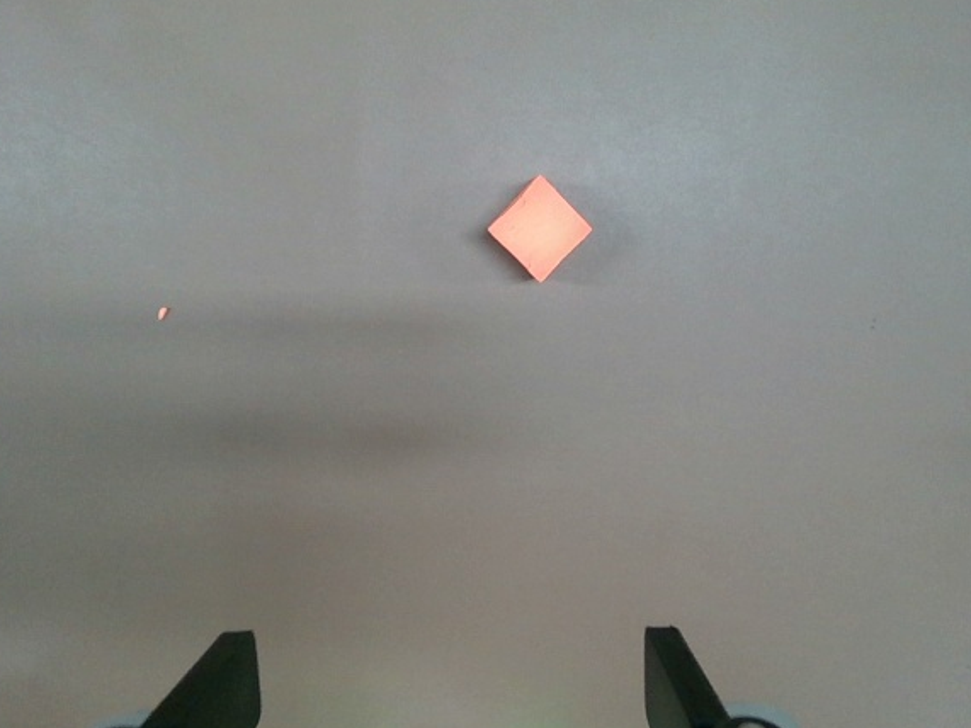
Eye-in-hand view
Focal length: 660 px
> According to the camera on the gripper, do we move up or down to point at the orange block located at column 538, row 227? Tell me briefly.
Up from the camera's view.
> Checking alignment with the orange block located at column 538, row 227: does the arm go left or right? Tell me briefly.
From what I can see, right.
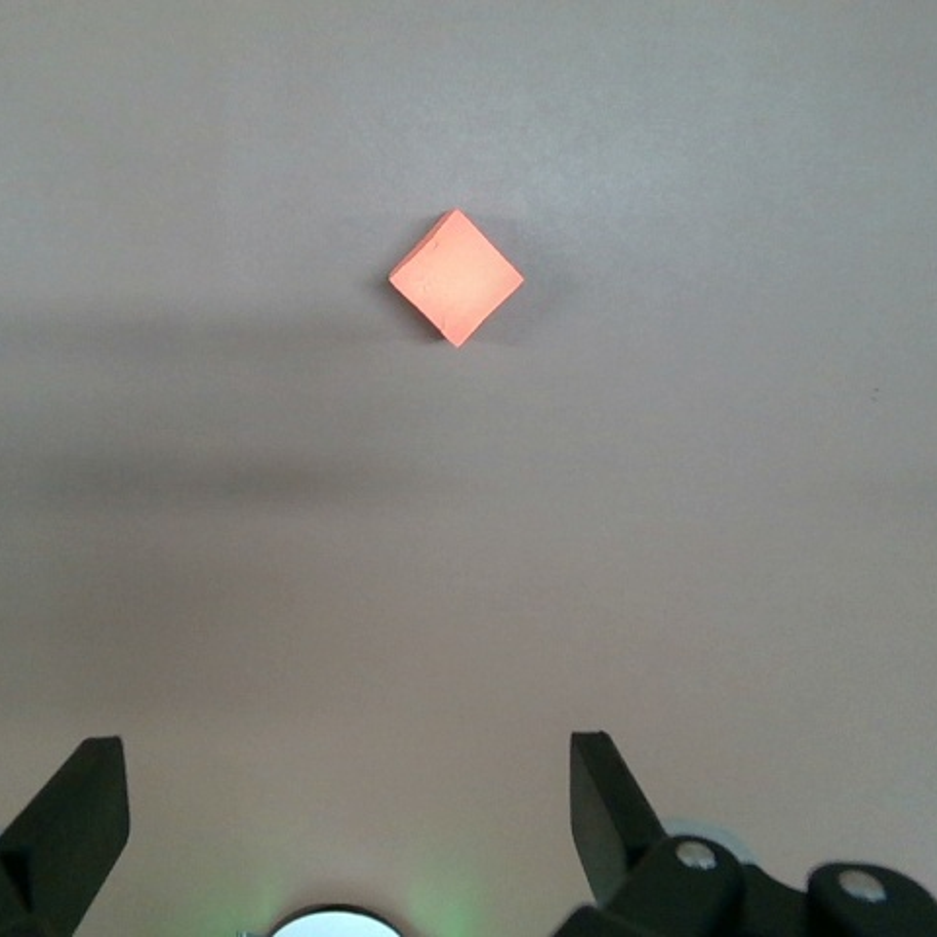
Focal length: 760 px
> According to the camera on the gripper, do we move up or down to point at the orange block located at column 457, row 278? Tell me briefly.
Up from the camera's view.
> Checking alignment with the orange block located at column 457, row 278: does the arm go left or right? Tell me briefly.
From what I can see, right.
